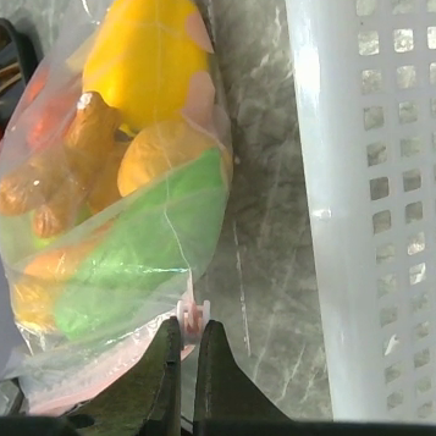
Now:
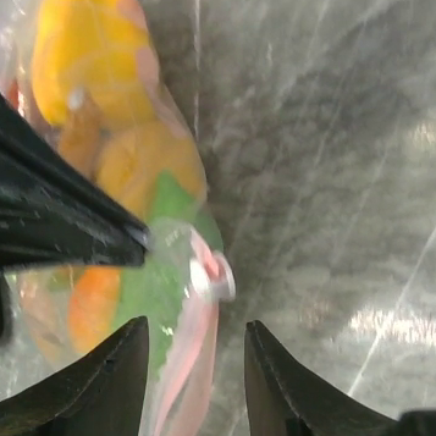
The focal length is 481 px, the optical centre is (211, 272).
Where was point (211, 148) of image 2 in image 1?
[236, 120]
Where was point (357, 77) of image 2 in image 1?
hidden
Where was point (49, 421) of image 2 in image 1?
on the gripper
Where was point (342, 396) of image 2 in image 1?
on the gripper
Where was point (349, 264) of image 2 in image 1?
hidden
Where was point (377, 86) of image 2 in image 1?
hidden
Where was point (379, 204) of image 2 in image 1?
hidden
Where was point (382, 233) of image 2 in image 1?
hidden
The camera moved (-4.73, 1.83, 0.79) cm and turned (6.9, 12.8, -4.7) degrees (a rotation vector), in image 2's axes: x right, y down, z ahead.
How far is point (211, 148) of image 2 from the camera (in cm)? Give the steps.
Same point in image 1: (236, 120)
Lens distortion: small
With the camera's turn undone = (236, 120) rotated by (-6.9, -12.8, 4.7) degrees = (138, 179)
Shift in x = 138 - 211 = -73 px
Pixels from centre = 138 - 211 = -73 px
Depth = (focal length * move right - pixels from centre * move ahead) / shift = (481 * (-4.73) - (-73) * 0.79) / (-73) = (-2275.13 - (-57.67)) / (-73) = -2217.46 / (-73) = 30.4 cm
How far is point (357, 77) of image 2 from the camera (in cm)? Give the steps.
Same point in image 1: hidden, so can't triangulate
Depth: about 24.4 cm
